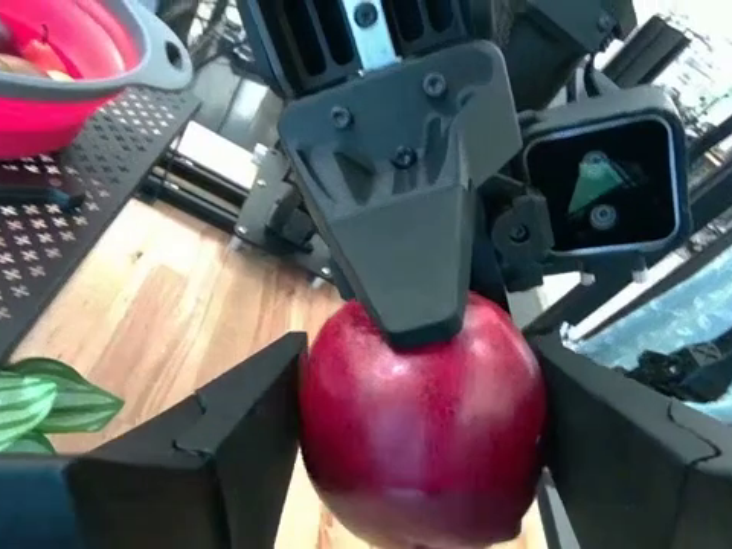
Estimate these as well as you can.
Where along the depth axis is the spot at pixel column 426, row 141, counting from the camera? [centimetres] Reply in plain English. The range from the camera to the spot at pixel column 426, row 141 is 12.3 cm.
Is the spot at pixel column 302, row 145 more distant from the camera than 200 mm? no
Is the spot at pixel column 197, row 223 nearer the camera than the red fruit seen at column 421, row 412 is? no
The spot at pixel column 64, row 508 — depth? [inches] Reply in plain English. From the lens, the spot at pixel column 64, row 508 is about 1.4 in away.
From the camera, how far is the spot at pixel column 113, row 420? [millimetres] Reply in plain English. From where the picture was taken, the spot at pixel column 113, row 420 is about 364 mm away.
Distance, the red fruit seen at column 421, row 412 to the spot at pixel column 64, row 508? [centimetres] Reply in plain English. The straight-line distance between the red fruit seen at column 421, row 412 and the spot at pixel column 64, row 508 is 5.4 cm.
